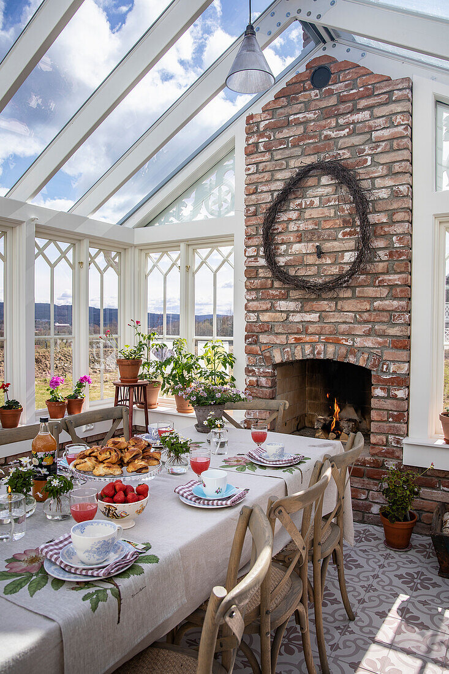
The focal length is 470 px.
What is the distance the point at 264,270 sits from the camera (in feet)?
12.2

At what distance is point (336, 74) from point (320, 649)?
3.50 m

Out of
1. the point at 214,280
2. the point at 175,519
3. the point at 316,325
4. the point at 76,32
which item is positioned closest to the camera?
the point at 175,519

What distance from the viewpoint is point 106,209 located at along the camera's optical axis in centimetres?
436

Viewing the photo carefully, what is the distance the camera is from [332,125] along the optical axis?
11.1 ft

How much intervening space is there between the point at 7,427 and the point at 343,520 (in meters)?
2.48

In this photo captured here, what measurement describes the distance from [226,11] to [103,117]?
1090mm

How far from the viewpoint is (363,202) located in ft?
10.6

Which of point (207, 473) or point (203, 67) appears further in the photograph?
point (203, 67)

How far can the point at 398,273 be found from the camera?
10.3 ft

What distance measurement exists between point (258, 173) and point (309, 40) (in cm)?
101

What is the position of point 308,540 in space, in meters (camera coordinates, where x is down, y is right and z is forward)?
(0.73, 0.30, 1.69)

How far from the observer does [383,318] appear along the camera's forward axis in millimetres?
3207

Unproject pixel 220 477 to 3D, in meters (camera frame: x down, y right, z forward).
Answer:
(0.49, -0.02, 1.65)

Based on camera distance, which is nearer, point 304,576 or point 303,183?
point 304,576

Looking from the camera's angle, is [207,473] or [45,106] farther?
[45,106]

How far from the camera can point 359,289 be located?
3.28 metres

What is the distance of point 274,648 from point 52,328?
3158 mm

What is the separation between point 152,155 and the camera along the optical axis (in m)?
3.98

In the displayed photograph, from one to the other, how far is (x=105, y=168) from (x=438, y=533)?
142 inches

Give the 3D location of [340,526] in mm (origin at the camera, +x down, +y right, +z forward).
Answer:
(878, 538, 2188)

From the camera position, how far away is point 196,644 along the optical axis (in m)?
2.02

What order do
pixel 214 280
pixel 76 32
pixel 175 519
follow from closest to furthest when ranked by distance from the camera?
pixel 175 519 → pixel 76 32 → pixel 214 280
